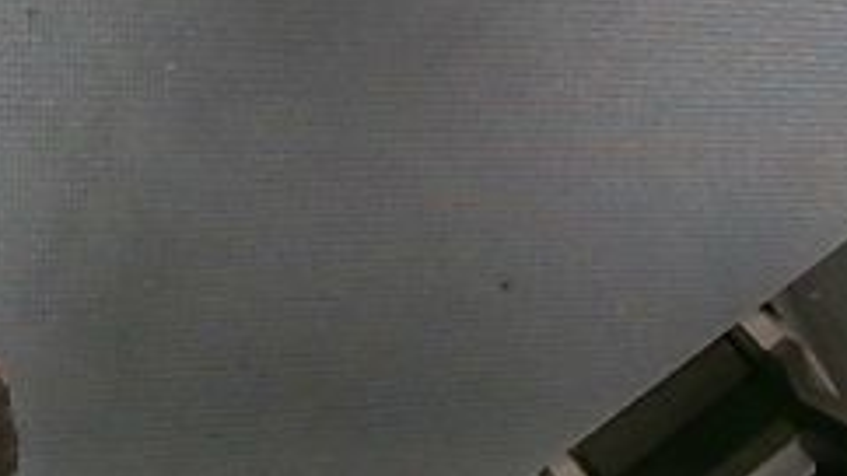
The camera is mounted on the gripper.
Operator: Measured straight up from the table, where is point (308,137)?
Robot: It's 0 mm up.
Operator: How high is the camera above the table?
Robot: It's 161 mm up.
